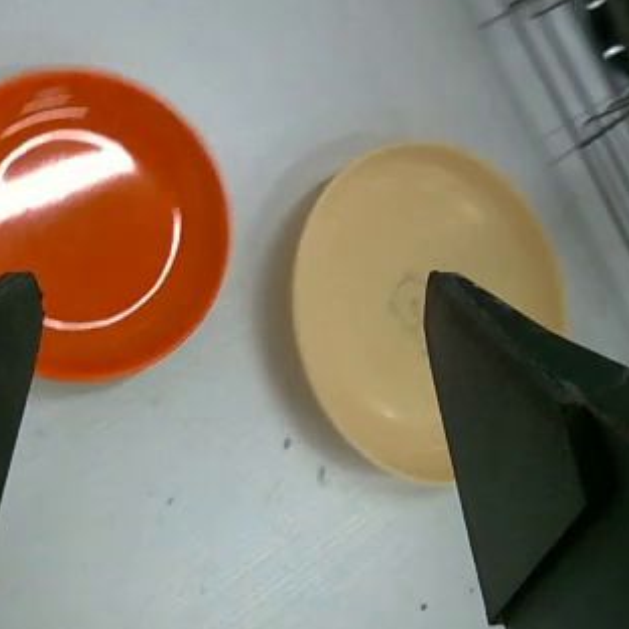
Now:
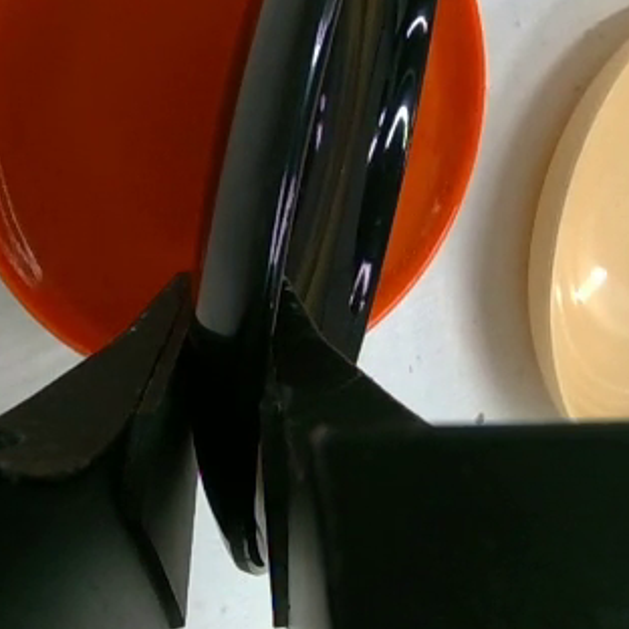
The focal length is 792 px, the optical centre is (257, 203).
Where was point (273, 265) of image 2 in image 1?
moved
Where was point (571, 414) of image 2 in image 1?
[347, 434]
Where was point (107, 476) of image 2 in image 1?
on the gripper
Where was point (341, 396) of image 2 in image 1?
on the gripper
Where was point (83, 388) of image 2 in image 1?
on the gripper
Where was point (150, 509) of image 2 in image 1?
on the gripper
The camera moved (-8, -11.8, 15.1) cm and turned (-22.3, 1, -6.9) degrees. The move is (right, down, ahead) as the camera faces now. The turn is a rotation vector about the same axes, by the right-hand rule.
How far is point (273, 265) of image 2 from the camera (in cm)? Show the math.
Match in image 1: it moved, so can't triangulate
Estimated depth ≈ 10.1 cm
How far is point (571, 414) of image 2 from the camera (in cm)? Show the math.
Match in image 1: (347, 434)
Lens distortion: small
Corrected for the turn = (347, 434) rotated by (22.3, -1, 6.9) degrees = (321, 128)
Shift in y = 128 - 414 = -286 px
Pixels from centre = 128 - 203 = -75 px
Depth = (focal length × move down - pixels from centre × move ahead) / shift = (792 × (-11.8) - (-75) × 15.1) / (-286) = (-9345.6 - (-1132.5)) / (-286) = -8213.1 / (-286) = 28.7 cm
